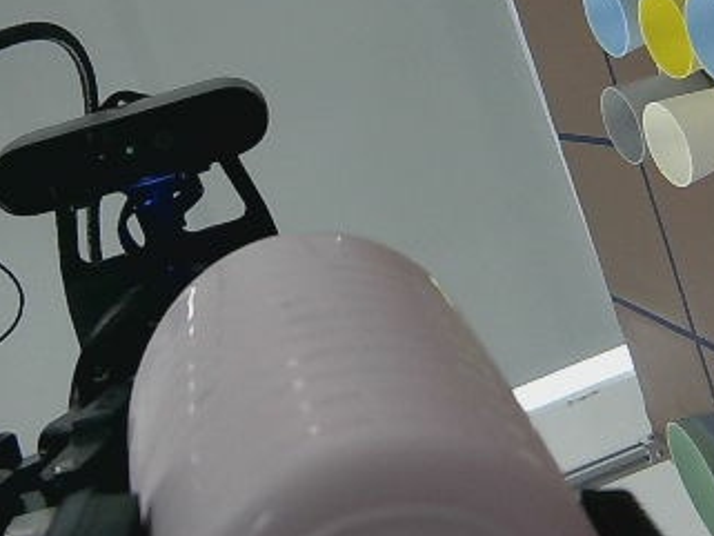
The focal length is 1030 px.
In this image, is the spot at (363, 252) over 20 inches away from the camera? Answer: Nope.
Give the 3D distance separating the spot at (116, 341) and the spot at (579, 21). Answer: The distance is about 39.2 inches.
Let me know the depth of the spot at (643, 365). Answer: Maybe 57.5 inches.
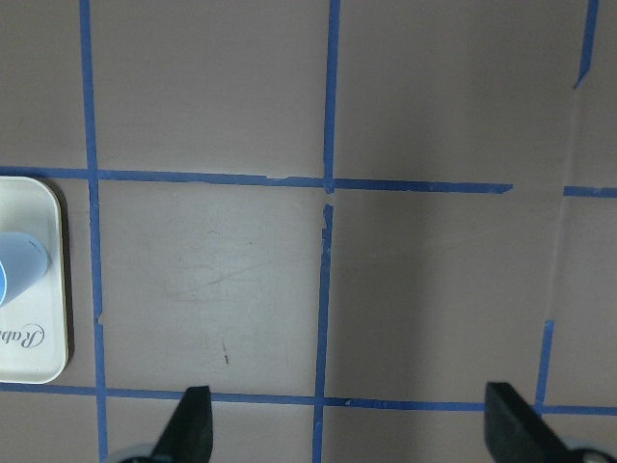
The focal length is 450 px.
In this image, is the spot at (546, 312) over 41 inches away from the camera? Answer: Nope.
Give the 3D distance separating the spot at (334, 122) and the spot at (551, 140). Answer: The distance is about 8.6 inches.
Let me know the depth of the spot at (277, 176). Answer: Maybe 17.9 inches.
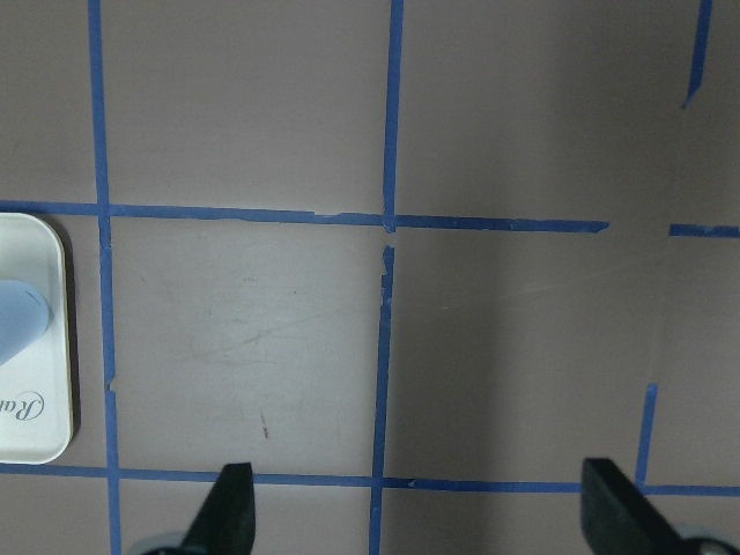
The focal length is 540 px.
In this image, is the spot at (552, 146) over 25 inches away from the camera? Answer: Nope.
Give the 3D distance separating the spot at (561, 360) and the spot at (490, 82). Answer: The distance is about 9.6 inches.
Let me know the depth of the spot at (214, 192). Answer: Maybe 17.7 inches.
